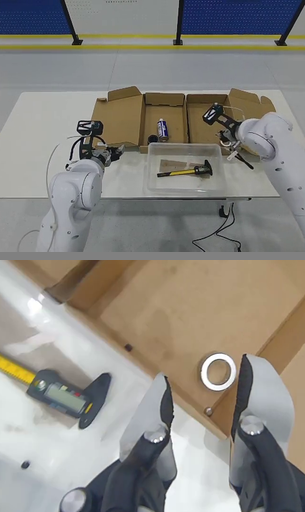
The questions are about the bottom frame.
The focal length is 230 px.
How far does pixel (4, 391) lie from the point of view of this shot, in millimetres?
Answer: Somewhere near 280 millimetres.
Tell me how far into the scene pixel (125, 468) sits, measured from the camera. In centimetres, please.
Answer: 7.9 centimetres.
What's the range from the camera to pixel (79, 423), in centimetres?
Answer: 28.7 centimetres.
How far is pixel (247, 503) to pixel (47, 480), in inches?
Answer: My estimate is 11.4 inches.
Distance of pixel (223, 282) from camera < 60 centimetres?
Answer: Yep.
